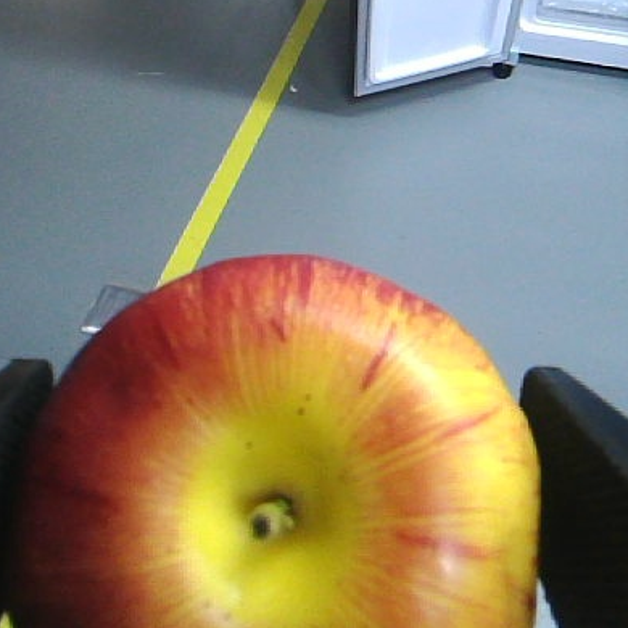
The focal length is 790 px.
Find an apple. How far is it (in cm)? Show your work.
Position in the image: (280, 450)
Opposite edges: (29, 445), (533, 445)
Span in pixels = 533 - 29 = 504 px
Physical span ≈ 6.5 cm
Distance from the camera = focal length · physical span / span in pixels = 790 · 6.5 / 504 = 10.2 cm
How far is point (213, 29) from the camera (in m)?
2.063
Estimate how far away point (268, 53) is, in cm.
198.2
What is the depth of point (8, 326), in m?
1.472
